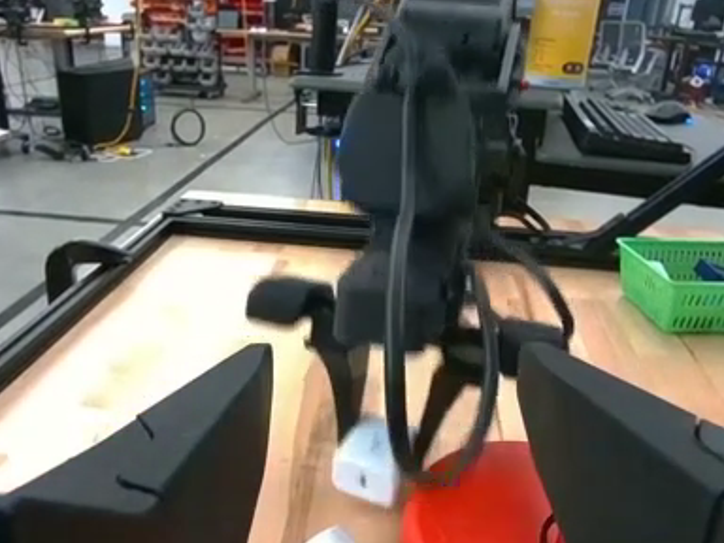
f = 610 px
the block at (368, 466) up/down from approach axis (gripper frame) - 17 cm down
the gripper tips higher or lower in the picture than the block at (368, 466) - higher
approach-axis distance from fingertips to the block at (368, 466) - 18 cm
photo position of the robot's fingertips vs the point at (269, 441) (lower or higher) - higher
